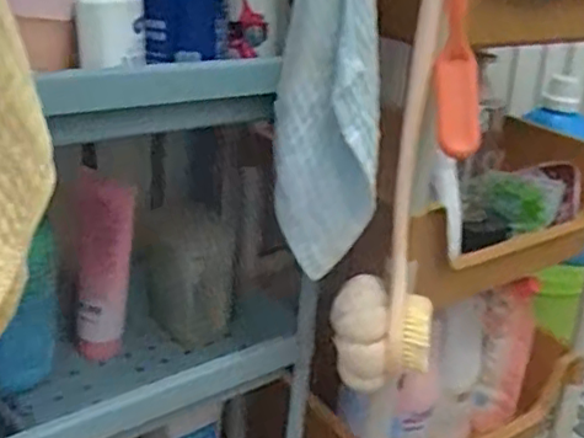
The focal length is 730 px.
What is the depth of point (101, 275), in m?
0.73
